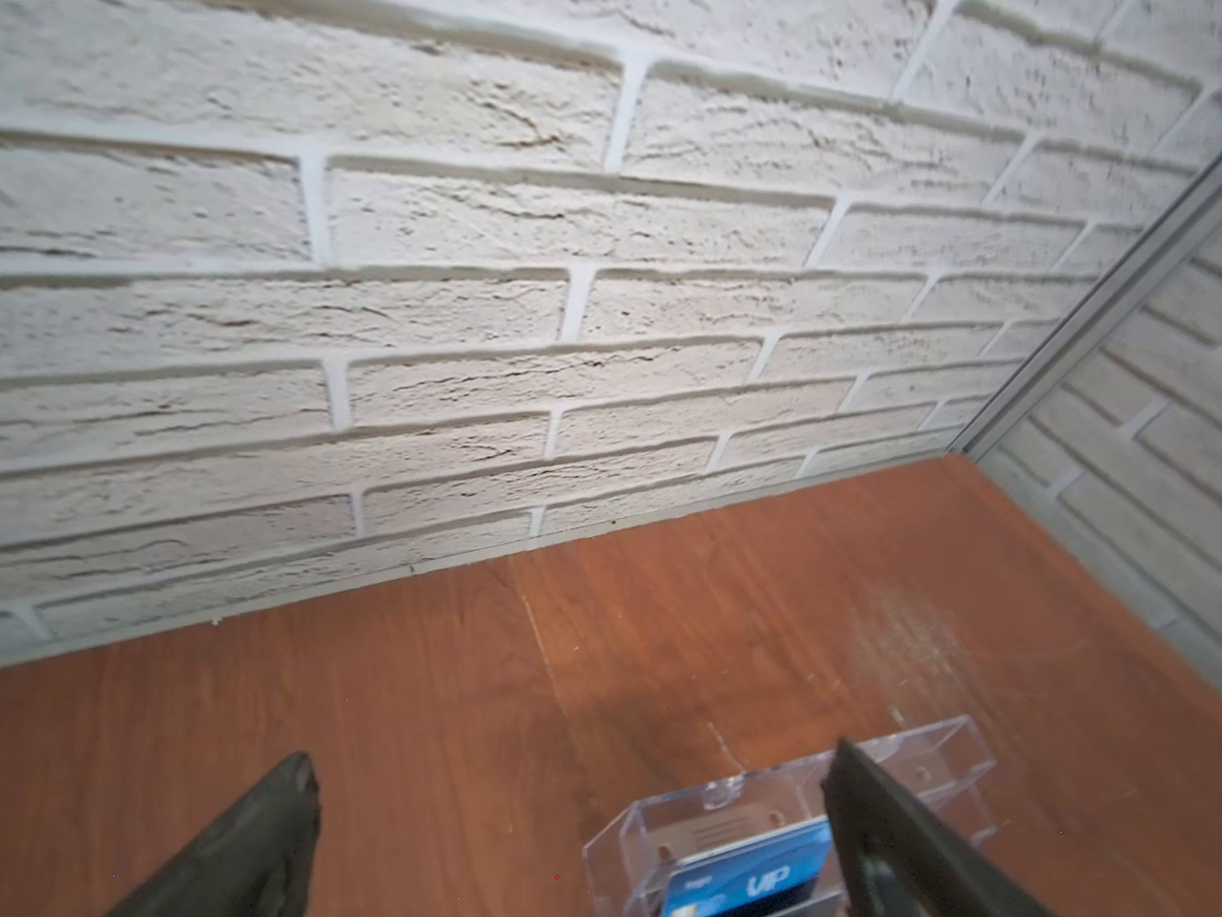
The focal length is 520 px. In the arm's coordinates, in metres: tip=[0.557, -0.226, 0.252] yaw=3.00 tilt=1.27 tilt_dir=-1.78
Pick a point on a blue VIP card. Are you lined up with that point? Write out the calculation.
Blue VIP card: pixel (757, 869)
Spot straight below the gripper: below the image
Offset right in the image ≈ 0.112 m
Offset up in the image ≈ 0.014 m
Image right, in the arm's axes = (cos(yaw), sin(yaw)) = (cos(3.00), sin(3.00)) = (-0.990, 0.141)
Image up, in the arm's axes = (-sin(yaw), cos(yaw)) = (-0.141, -0.990)
Move = offset right * image right + offset up * image up = 0.112 * (-0.990, 0.141) + 0.014 * (-0.141, -0.990) = (-0.113, 0.002) m
New position = tip + move = (0.557, -0.226) + (-0.113, 0.002) = (0.444, -0.224) m
Length of the move = sqrt((-0.113)^2 + 0.002^2) = 0.113 m
Lined up (within 0.02 m)? 0.113 >= 0.02, so no
